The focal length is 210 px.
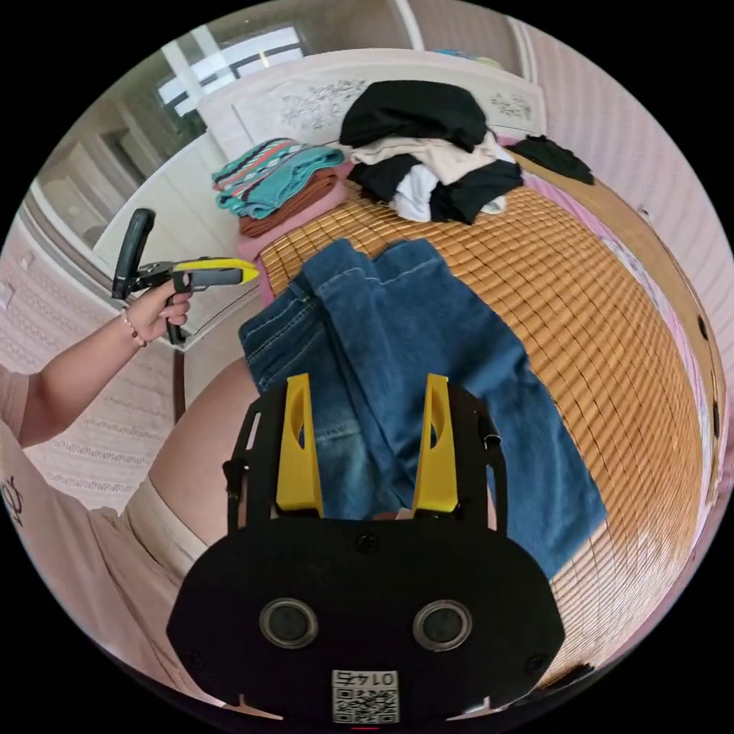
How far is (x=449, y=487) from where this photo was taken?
6.2cm

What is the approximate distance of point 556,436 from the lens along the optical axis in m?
0.206

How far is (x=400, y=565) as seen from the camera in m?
0.039

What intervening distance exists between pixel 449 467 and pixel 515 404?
0.229 m

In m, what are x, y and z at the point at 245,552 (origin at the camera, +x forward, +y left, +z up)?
(0.039, 0.032, -0.046)

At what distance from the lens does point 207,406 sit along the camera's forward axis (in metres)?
0.249

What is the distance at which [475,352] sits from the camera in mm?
248

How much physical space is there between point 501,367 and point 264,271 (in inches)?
18.14

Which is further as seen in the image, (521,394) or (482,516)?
(521,394)

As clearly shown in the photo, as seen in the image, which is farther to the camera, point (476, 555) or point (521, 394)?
point (521, 394)

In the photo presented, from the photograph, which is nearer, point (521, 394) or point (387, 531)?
point (387, 531)

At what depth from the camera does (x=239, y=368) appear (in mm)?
286

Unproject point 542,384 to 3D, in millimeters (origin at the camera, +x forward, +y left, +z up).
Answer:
(231, -233, -12)

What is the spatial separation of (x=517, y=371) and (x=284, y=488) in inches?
11.44

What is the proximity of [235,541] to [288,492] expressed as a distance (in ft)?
0.078

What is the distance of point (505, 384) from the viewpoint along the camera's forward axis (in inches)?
9.55

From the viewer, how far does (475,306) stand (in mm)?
272

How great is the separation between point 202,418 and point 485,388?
37.0 centimetres

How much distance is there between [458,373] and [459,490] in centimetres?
20.2

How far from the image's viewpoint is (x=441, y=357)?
0.834 ft

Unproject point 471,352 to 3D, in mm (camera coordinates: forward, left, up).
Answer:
(250, -129, 29)
